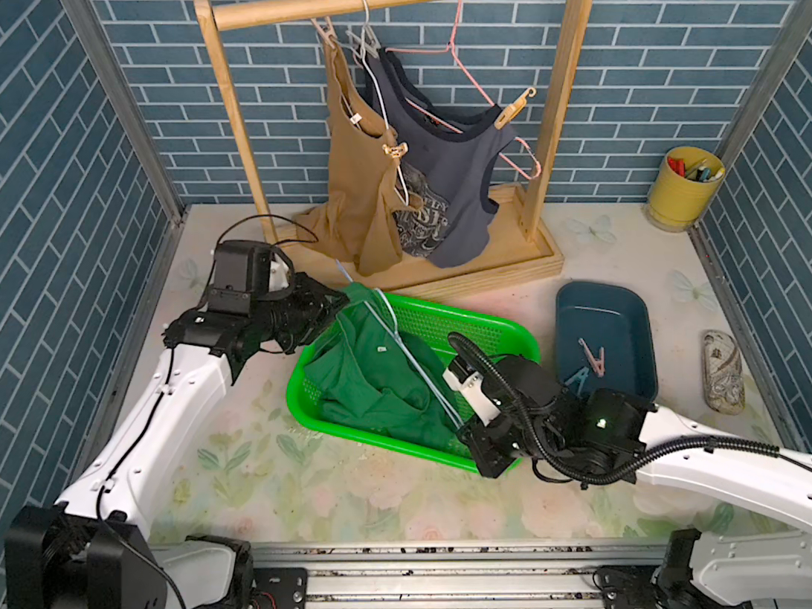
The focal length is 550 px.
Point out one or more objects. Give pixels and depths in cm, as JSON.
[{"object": "yellow clothespin", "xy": [508, 115], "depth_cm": 77.1}, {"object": "wooden clothes rack", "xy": [535, 252], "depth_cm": 115.6}, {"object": "tan tank top", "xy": [366, 221], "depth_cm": 94.4}, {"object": "yellow pen cup", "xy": [688, 177], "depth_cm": 115.6}, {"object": "dark grey tank top", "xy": [445, 204], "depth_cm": 100.1}]
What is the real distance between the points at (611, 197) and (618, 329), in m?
0.36
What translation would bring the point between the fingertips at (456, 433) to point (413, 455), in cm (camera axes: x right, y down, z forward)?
-6.0, 3.8, 1.8
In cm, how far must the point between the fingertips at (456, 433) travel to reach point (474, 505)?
15.2
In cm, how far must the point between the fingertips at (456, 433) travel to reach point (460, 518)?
15.7
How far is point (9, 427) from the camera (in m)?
0.76
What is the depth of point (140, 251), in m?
1.15
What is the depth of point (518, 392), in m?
0.56
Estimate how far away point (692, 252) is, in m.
1.17
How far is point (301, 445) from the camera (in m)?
0.89
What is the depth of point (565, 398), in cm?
58.8
